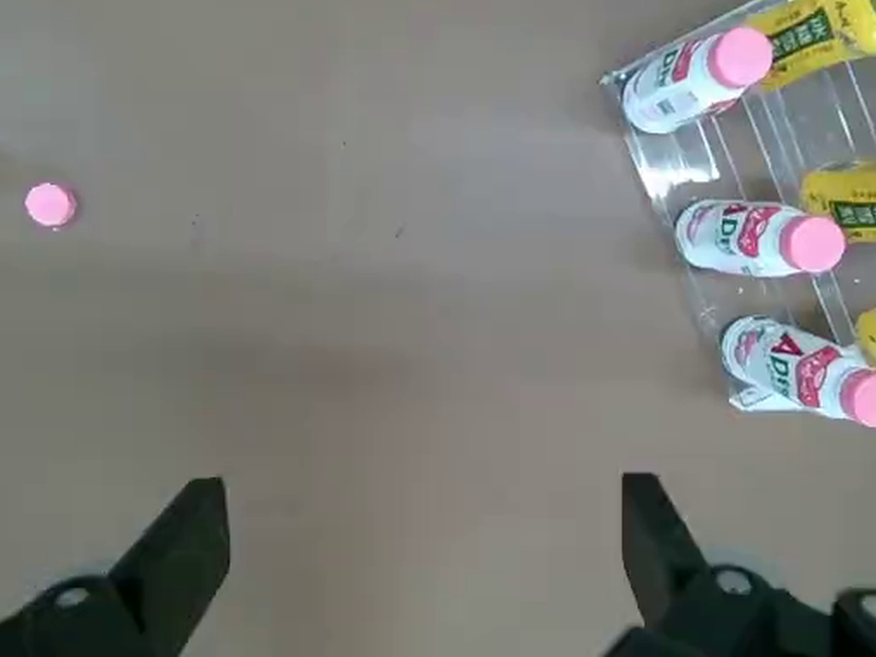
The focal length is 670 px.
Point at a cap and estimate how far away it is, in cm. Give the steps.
Position in the image: (52, 203)
Edge pixels: (27, 197), (74, 213)
Size in the image = √((74 - 27)² + (213 - 197)²) = 50 px
Actual size ≈ 4.7 cm
Distance from the camera = focal length · actual size / size in the image = 670 · 4.7 / 50 = 63.0 cm
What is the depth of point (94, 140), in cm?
62.5
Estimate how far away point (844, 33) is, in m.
0.414
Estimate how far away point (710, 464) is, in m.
0.668
